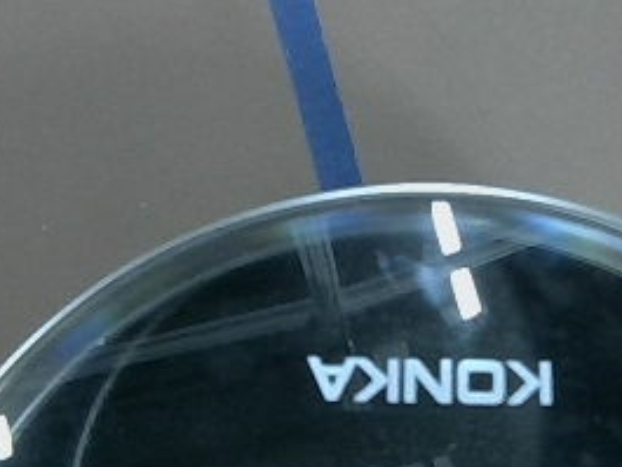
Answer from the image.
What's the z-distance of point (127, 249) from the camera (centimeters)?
26.1cm
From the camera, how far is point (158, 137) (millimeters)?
258mm
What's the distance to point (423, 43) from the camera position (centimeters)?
25.7cm
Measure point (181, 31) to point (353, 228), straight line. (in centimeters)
6.7cm
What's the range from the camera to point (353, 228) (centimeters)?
22.7cm
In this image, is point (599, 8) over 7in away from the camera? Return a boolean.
true
